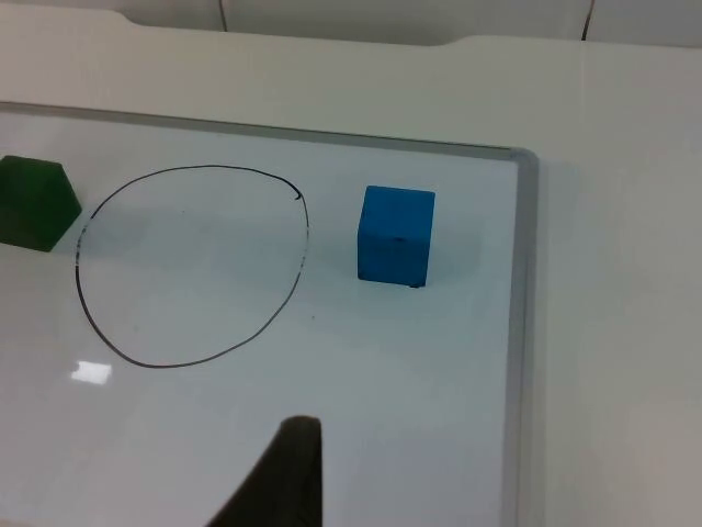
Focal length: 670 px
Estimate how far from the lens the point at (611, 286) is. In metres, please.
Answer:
0.47
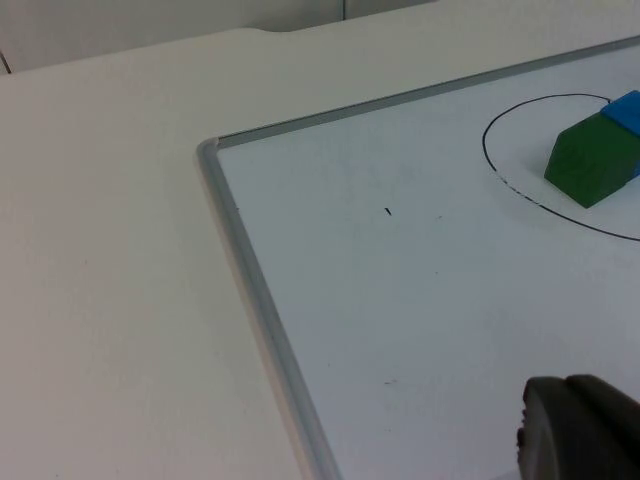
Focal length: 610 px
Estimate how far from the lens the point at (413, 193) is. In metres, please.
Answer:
0.54
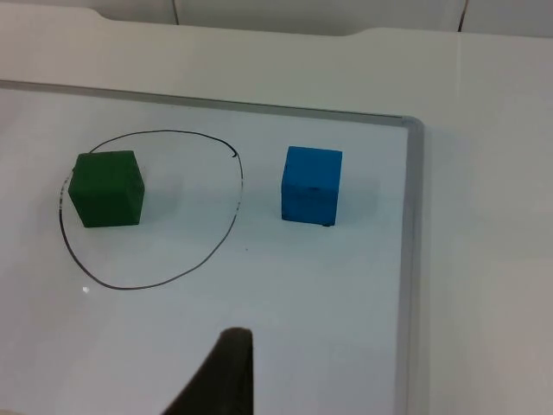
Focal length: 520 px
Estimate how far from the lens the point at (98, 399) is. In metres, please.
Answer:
0.38
